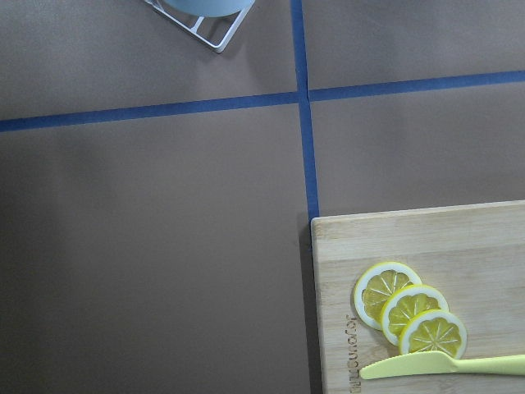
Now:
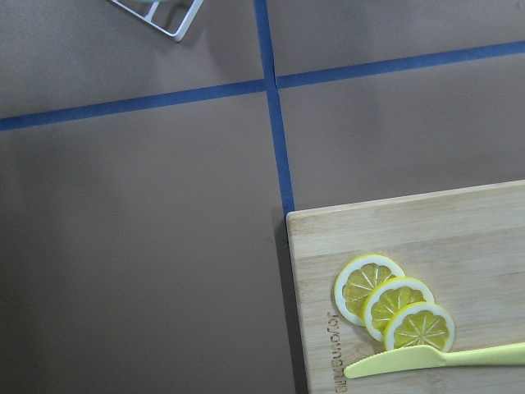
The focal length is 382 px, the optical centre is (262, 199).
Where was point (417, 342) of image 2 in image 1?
[430, 348]
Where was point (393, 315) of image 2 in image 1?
[409, 321]
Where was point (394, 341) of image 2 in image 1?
[408, 345]
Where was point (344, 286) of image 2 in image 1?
[363, 291]
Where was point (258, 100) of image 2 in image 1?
[291, 111]
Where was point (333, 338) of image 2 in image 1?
[350, 340]
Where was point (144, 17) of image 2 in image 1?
[190, 29]
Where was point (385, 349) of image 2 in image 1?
[399, 353]
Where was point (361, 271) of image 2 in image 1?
[380, 277]
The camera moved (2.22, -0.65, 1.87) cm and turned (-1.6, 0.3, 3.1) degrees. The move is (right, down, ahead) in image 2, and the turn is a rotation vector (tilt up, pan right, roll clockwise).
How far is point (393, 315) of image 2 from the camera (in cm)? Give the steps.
Same point in image 1: (409, 321)
Lens distortion: small
With the camera's turn undone = (409, 321) rotated by (1.6, -0.3, -3.1) degrees = (412, 301)
Parallax in x = 412 - 393 = 19 px
Pixels from centre = 412 - 262 = 150 px
Depth = (focal length × move right - pixels from centre × move ahead) / parallax = (382 × 2.22 - 150 × 1.87) / 19 = (848.04 - 280.5) / 19 = 567.54 / 19 = 29.9 cm
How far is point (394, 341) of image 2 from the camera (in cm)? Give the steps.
Same point in image 1: (408, 345)
Lens distortion: small
With the camera's turn undone = (408, 345) rotated by (1.6, -0.3, -3.1) degrees = (412, 325)
Parallax in x = 412 - 394 = 18 px
Pixels from centre = 412 - 262 = 150 px
Depth = (focal length × move right - pixels from centre × move ahead) / parallax = (382 × 2.22 - 150 × 1.87) / 18 = (848.04 - 280.5) / 18 = 567.54 / 18 = 31.5 cm
